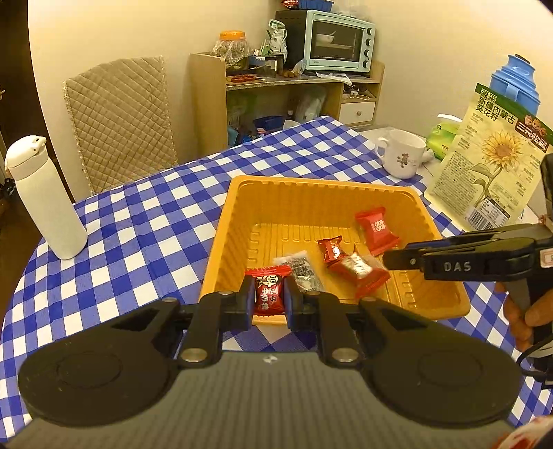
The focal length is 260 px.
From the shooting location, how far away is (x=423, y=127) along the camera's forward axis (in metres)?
1.073

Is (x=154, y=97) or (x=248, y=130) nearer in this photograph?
(x=154, y=97)

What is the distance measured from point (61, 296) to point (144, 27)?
110.7cm

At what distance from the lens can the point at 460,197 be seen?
1.257 ft

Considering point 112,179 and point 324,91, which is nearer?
point 112,179

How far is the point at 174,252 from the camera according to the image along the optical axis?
0.328 metres

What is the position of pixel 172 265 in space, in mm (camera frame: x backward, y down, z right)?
(-314, 60, -126)

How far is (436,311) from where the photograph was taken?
0.654 ft

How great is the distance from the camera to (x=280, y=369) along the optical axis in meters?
0.055

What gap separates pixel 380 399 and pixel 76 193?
1.452 metres

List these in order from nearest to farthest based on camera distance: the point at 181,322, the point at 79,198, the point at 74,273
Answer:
the point at 181,322
the point at 74,273
the point at 79,198

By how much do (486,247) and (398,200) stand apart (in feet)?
0.774

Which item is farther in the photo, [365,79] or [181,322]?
[365,79]

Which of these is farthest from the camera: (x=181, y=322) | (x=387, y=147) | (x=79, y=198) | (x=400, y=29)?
(x=79, y=198)

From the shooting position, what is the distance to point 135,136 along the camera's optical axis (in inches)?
36.99

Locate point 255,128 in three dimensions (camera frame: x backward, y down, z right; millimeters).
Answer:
(-1179, -429, -71)

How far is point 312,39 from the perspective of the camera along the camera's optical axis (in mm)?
932

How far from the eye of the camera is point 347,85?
4.091ft

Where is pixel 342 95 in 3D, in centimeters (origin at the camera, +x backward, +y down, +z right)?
(-110.1, -58.9, 34.6)

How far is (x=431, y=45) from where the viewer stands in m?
0.816

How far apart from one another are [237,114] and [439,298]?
1.260m

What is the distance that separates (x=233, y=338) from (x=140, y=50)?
1.175 m

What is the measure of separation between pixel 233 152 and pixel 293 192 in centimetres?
24.0
